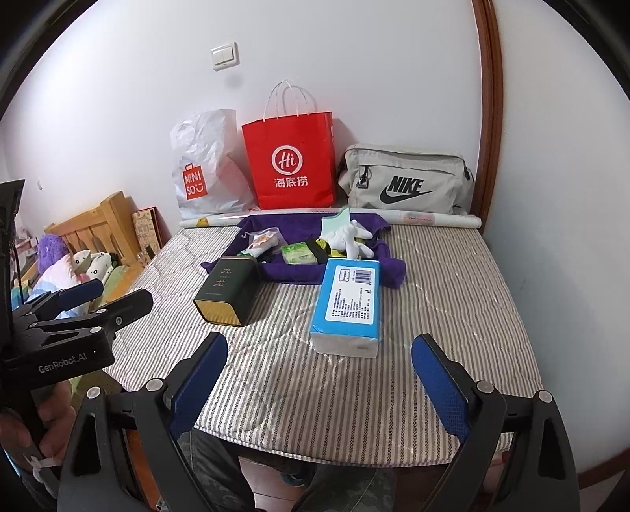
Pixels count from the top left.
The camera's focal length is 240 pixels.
How far back from the lens is the point at (206, 141)? Approx. 55.4 cm
If you measured straight from the point at (290, 242) to the point at (493, 230) with a ruler, what would you get? Approx. 64.9 cm
Which one's further back, the point at (392, 448) or the point at (157, 346)? The point at (157, 346)
the depth at the point at (493, 230)? Approx. 64.4 cm
Distance to the point at (112, 266) exceeds distance to the point at (290, 242) by how much? Approx. 41.1 cm
For this image, determine the depth of the point at (485, 233). Approx. 70.5 cm
What is the distance between the point at (157, 346) and the point at (206, 141), measured point to point? Approx. 53.2 cm
